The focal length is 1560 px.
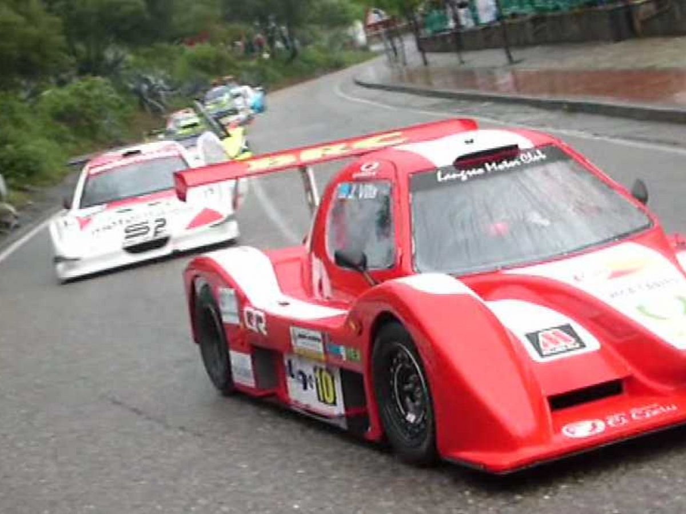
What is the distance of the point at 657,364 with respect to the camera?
6.11 metres

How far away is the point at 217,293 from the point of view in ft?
30.0

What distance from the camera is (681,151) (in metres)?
18.6

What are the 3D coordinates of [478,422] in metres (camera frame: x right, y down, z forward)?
(0.51, 0.63, 5.91)

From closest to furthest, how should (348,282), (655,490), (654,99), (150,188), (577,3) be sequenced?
1. (655,490)
2. (348,282)
3. (150,188)
4. (654,99)
5. (577,3)

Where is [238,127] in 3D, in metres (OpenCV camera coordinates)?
(-2.02, -2.49, 30.05)

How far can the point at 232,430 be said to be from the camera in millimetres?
8315

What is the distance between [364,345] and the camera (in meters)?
6.80

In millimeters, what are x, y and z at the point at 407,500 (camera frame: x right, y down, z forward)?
(257, 973, 6222)

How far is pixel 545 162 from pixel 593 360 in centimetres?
171

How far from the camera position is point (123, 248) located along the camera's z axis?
17.5m

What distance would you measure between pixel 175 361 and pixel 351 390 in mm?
3920

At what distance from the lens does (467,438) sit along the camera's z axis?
19.6 ft

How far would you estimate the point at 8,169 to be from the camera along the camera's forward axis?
32.7 meters

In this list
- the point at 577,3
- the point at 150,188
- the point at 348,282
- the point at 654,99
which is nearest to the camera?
the point at 348,282

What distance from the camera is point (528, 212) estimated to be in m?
7.32

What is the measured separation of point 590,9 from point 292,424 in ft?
116

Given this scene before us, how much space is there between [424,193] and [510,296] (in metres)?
0.89

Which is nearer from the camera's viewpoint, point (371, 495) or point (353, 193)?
point (371, 495)

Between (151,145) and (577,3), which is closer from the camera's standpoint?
(151,145)

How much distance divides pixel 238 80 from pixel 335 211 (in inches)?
2652

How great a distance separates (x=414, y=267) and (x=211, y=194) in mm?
11133

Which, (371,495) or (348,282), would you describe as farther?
(348,282)
